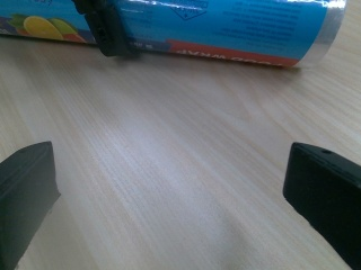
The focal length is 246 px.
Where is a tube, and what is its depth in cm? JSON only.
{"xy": [225, 25], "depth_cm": 16.9}
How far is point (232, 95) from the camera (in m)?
0.185
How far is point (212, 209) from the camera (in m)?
0.139
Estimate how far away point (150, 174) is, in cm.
15.3
